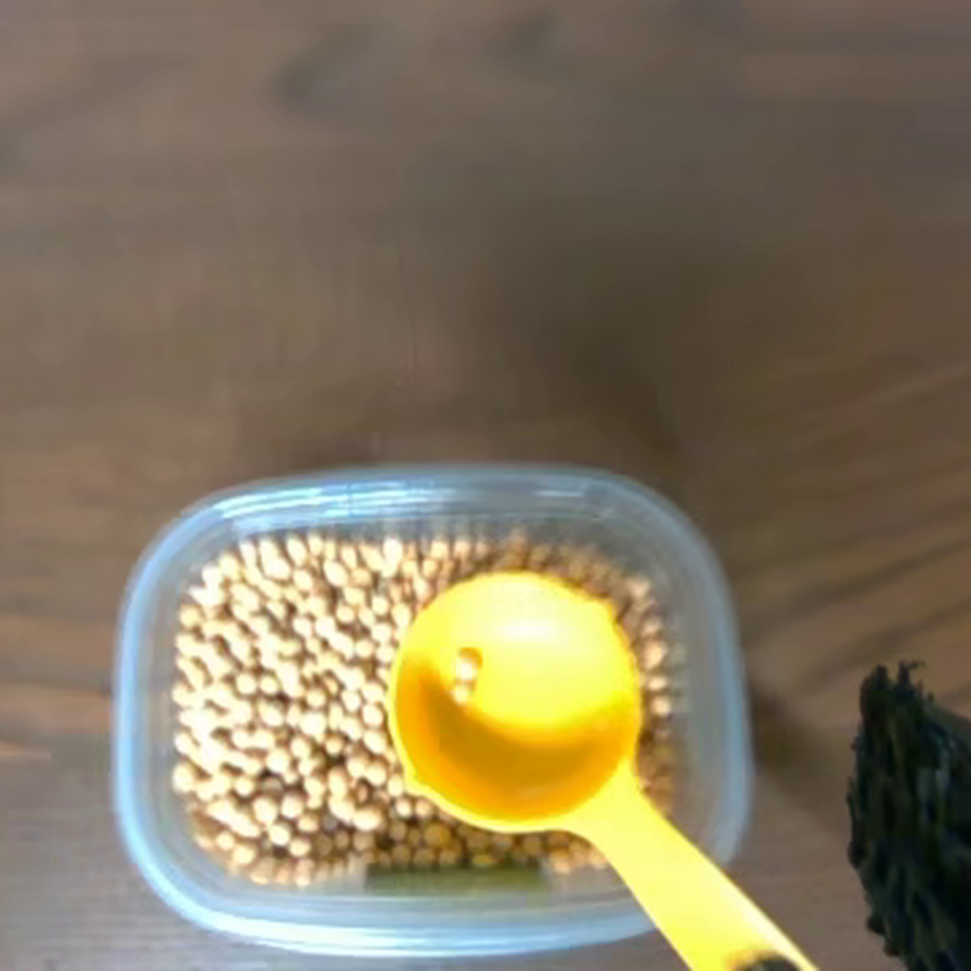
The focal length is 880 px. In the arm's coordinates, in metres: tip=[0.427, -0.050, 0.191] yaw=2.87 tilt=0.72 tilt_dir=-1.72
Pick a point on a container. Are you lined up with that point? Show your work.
Container: at (430, 915)
Spot straight below the gripper: (447, 766)
Gap right in the picture ≈ -0.005 m
Gap up in the picture ≈ -0.036 m
Picture right, in the arm's axes = (cos(yaw), sin(yaw)) = (cos(2.87), sin(2.87)) = (-0.963, 0.268)
Picture up, in the arm's axes = (-sin(yaw), cos(yaw)) = (-0.268, -0.963)
Move = gap right × picture right + gap up × picture up = -0.005 × (-0.963, 0.268) + (-0.036) × (-0.268, -0.963) = (0.014, 0.033) m
New position = tip + move = (0.427, -0.050) + (0.014, 0.033) = (0.441, -0.017) m
Distance to move = √(0.014² + 0.033²) = 0.036 m
Lined up (within 0.02 m)? 0.036 ≥ 0.02, so no
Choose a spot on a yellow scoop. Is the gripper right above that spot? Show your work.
Yellow scoop: at (513, 702)
Spot straight below the gripper: (447, 766)
Gap right in the picture ≈ 0.018 m
Gap up in the picture ≈ 0.017 m
Picture right, in the arm's axes = (cos(yaw), sin(yaw)) = (cos(2.87), sin(2.87)) = (-0.963, 0.268)
Picture up, in the arm's axes = (-sin(yaw), cos(yaw)) = (-0.268, -0.963)
Move = gap right × picture right + gap up × picture up = 0.018 × (-0.963, 0.268) + 0.017 × (-0.268, -0.963) = (-0.022, -0.012) m
New position = tip + move = (0.427, -0.050) + (-0.022, -0.012) = (0.405, -0.062) m
Distance to move = √((-0.022)² + (-0.012)²) = 0.025 m
Lined up (within 0.02 m)? 0.025 ≥ 0.02, so no
